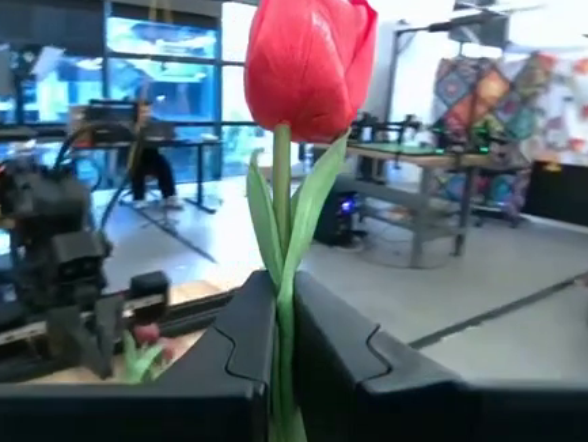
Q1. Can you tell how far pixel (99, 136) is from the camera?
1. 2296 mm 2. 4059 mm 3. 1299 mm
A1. 2

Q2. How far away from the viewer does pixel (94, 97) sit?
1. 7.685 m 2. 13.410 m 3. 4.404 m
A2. 3

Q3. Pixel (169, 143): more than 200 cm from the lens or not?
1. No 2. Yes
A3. 2

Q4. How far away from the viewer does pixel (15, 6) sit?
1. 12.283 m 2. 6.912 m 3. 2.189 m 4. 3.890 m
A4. 4

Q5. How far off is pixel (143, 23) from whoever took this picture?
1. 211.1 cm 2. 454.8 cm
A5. 2

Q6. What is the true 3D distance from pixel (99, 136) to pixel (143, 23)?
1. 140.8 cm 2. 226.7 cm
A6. 1

